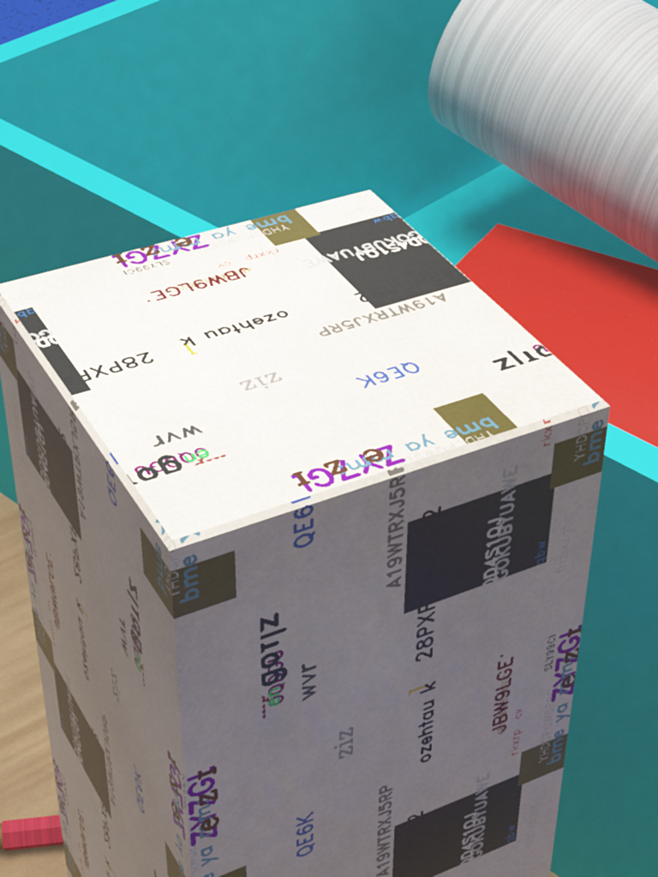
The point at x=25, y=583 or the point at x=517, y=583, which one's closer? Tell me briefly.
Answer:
The point at x=517, y=583 sits closer.
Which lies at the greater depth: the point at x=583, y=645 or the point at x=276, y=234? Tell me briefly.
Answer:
It would be the point at x=583, y=645.
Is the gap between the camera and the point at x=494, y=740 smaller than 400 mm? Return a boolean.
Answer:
true
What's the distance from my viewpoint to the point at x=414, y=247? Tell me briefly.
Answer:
The point at x=414, y=247 sits about 266 mm away.
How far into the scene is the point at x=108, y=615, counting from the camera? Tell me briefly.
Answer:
It's 248 mm away.
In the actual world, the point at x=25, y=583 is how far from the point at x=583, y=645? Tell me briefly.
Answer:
I get 181 mm.
